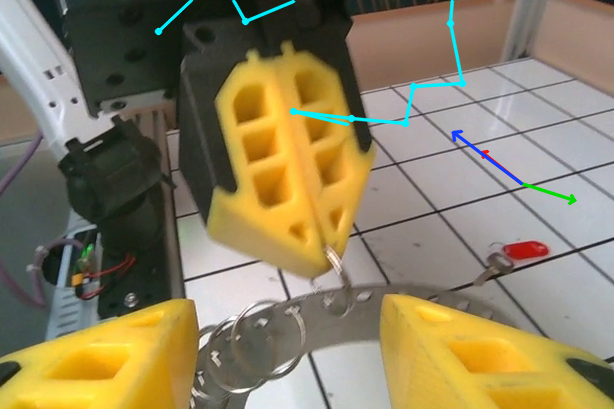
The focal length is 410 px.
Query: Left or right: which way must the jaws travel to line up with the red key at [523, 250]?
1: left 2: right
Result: 2
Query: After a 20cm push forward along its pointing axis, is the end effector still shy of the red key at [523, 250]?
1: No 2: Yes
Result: 2
